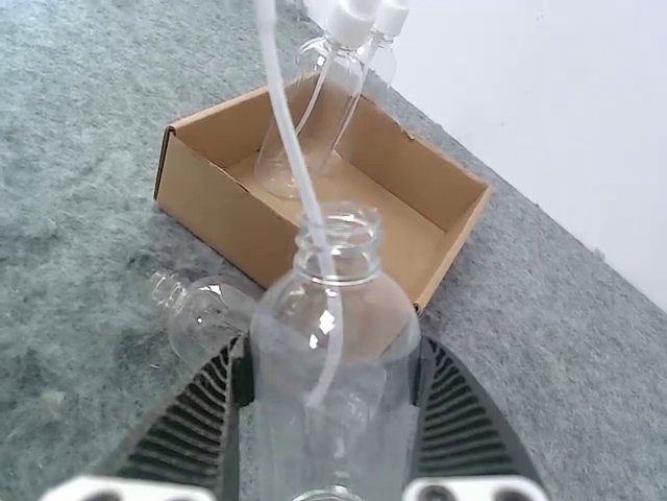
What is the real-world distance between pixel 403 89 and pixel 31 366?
42.4cm

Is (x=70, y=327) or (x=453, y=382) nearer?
(x=453, y=382)

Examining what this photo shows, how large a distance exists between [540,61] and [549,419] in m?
0.307

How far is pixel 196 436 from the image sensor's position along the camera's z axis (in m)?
0.093

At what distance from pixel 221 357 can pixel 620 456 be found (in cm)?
24.8

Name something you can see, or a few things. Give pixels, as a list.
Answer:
- clear open-necked bottle (334, 346)

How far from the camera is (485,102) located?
1.481 ft

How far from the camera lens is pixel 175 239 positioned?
0.825ft

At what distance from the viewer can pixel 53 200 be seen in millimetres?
243

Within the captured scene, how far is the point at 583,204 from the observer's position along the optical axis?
1.395 feet

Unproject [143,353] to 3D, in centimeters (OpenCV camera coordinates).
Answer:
(-8.1, 4.5, 20.6)

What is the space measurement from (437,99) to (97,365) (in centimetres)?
40.0

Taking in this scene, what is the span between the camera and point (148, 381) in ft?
0.657

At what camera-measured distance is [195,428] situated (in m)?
0.094

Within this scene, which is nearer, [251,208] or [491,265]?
[251,208]

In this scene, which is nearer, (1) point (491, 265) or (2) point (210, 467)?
(2) point (210, 467)

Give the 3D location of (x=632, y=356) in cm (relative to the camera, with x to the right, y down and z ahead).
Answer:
(20.0, 7.1, 31.3)

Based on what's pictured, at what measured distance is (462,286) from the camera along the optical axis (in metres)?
0.307
